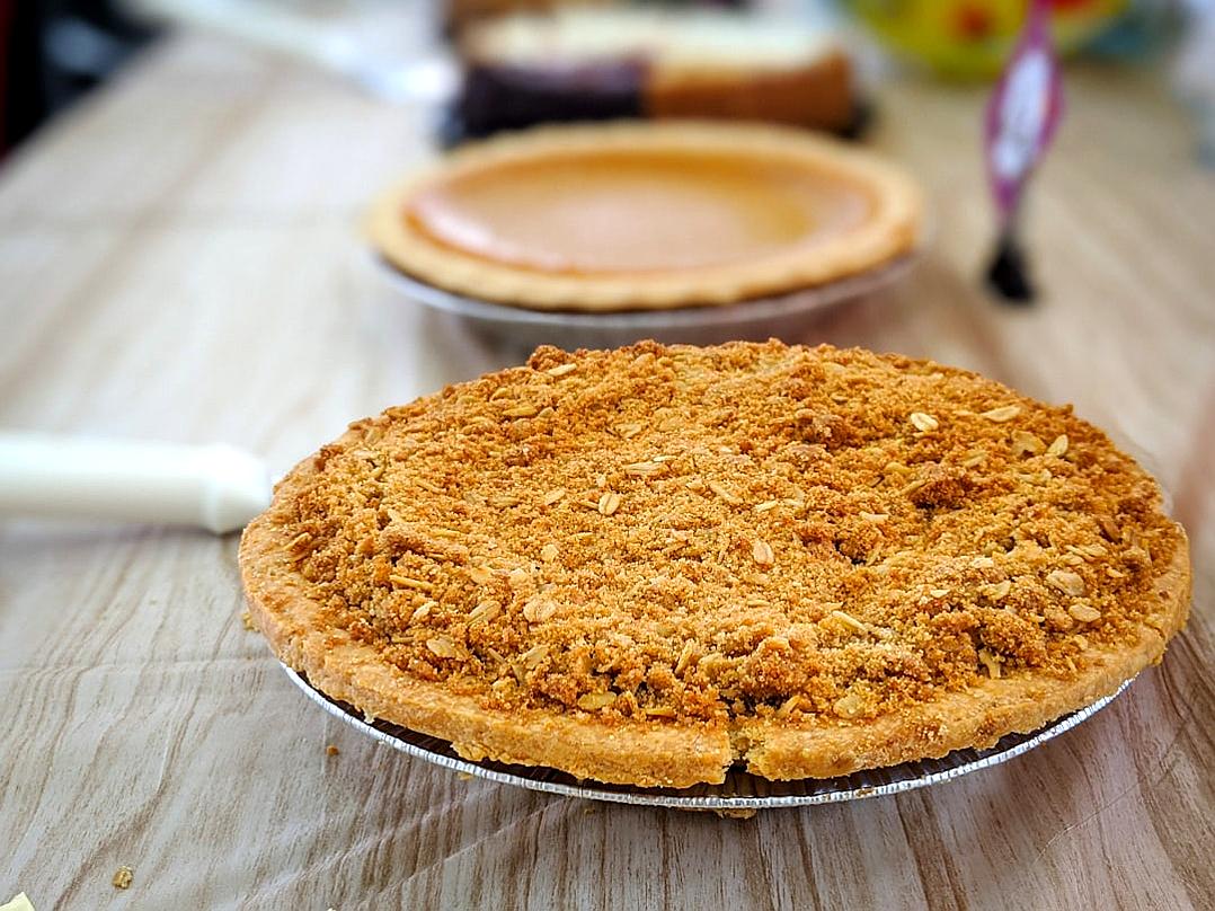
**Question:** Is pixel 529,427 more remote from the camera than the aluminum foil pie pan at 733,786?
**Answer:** Yep

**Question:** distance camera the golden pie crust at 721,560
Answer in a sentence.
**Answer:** From the viewpoint of this photo, the golden pie crust at 721,560 is 527mm away.

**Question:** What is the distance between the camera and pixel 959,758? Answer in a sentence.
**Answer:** The camera sees pixel 959,758 at a depth of 484mm.

